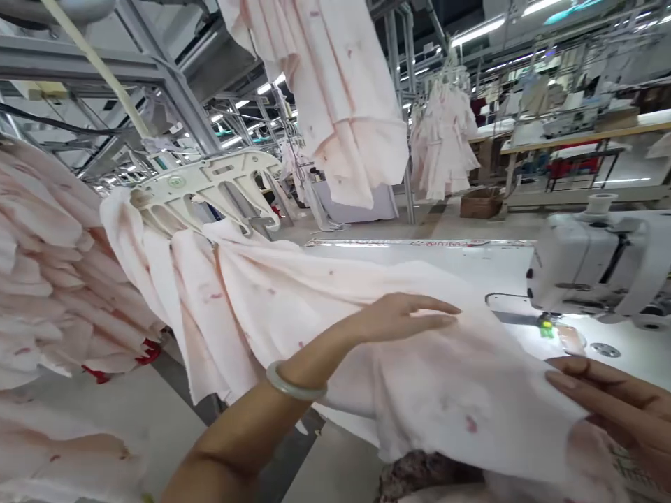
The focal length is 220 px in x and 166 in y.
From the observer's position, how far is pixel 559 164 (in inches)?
103.08

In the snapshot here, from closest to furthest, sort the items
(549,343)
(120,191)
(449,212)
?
1. (120,191)
2. (549,343)
3. (449,212)

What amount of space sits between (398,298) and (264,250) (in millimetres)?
218

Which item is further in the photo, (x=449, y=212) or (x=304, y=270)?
(x=449, y=212)

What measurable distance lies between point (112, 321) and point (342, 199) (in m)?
0.87

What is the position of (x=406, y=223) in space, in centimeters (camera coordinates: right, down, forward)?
(84.5, -45.3, 275.6)

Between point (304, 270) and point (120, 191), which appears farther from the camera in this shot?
point (304, 270)

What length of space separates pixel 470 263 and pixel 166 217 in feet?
1.98

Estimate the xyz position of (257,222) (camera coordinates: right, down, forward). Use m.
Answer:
(-0.116, -0.057, 0.312)

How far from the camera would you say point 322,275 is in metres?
0.43

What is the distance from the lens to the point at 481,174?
339.4 cm

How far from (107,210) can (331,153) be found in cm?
57.6

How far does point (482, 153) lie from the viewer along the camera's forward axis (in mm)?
3008

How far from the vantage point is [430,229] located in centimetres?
247.0

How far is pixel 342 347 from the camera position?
24.6 cm

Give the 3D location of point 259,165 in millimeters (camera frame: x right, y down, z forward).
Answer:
(-96, -143, 264)

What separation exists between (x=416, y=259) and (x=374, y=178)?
1.041 feet

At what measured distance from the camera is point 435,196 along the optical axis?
229.8cm

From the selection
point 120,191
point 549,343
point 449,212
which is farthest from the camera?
point 449,212

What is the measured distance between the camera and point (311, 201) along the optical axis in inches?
109.19

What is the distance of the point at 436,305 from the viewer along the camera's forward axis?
0.28 metres

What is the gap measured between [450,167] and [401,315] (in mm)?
2361
